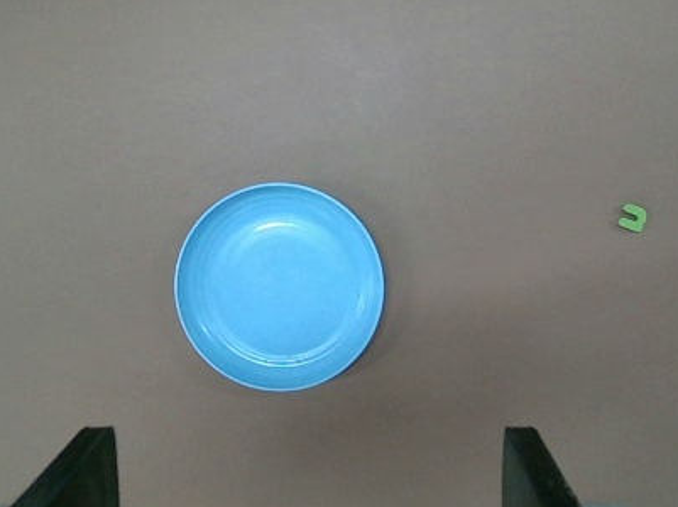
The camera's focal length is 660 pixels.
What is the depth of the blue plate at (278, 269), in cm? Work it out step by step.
Physical size: about 19.7 cm
Edge pixels: (174, 286), (382, 286)
Apparent size = 382 - 174 = 208 px
Distance from the camera = focal length * physical size / apparent size = 660 * 19.7 / 208 = 62.5 cm
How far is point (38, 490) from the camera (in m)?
0.121
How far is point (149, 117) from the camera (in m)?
0.635
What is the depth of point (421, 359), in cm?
64.1
